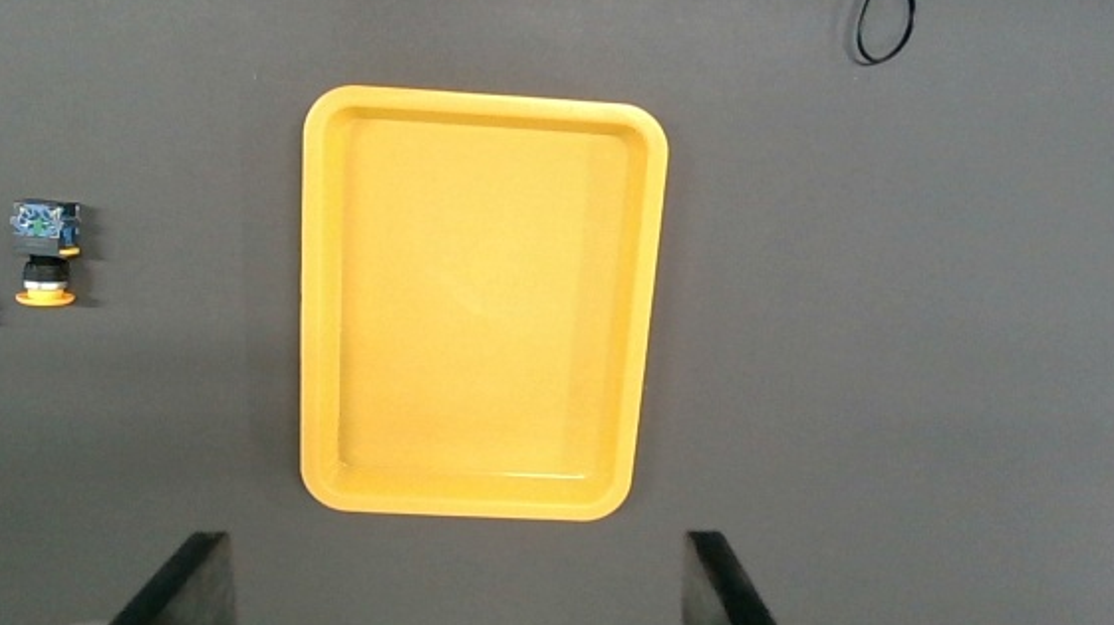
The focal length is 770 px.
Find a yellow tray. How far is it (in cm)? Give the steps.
Pixel: (483, 304)
Edges: (467, 517), (488, 95)
Size in pixels = sqrt((488 - 467)^2 + (517 - 95)^2) = 423 px
Real size: about 33.5 cm
Depth = focal length * real size / size in pixels = 770 * 33.5 / 423 = 61.0 cm
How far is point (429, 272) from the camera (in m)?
0.603
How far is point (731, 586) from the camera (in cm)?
12.6
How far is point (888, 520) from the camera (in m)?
0.664
